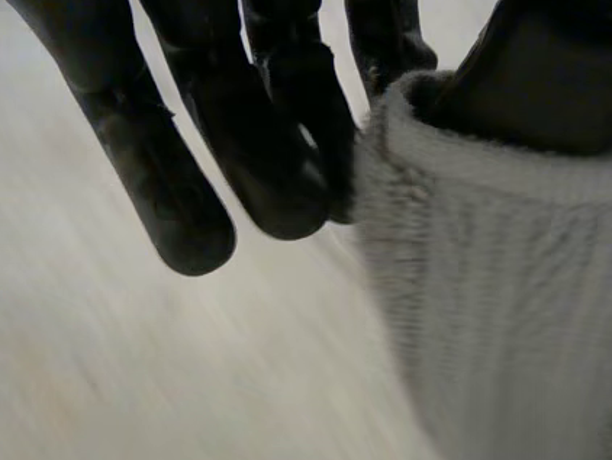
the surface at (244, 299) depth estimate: 55.8 cm
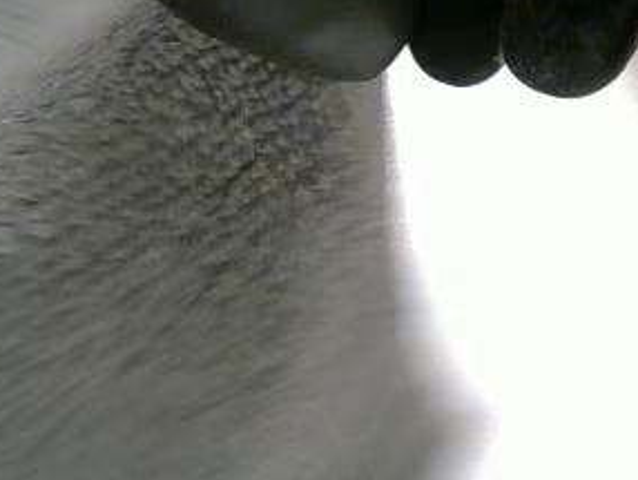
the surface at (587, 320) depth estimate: 42.8 cm
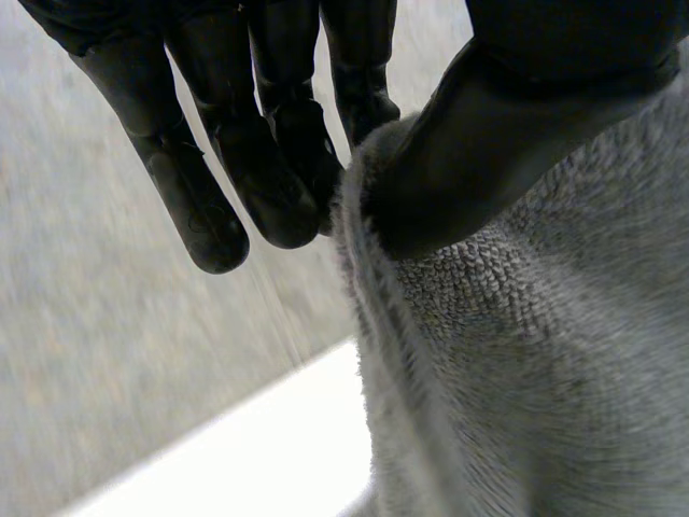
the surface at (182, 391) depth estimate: 58.2 cm
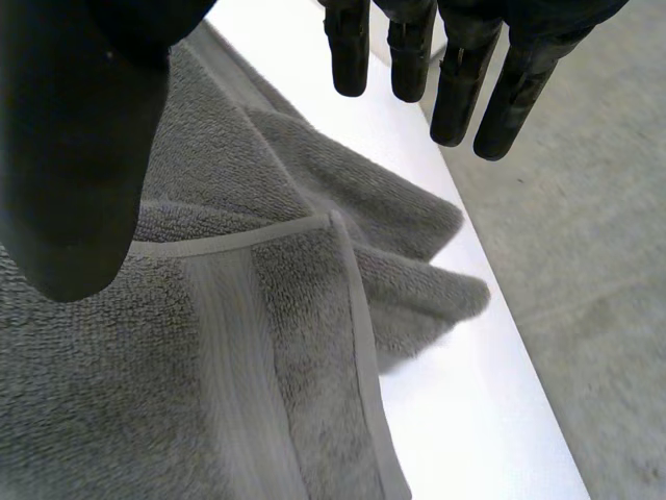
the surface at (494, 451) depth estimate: 41.2 cm
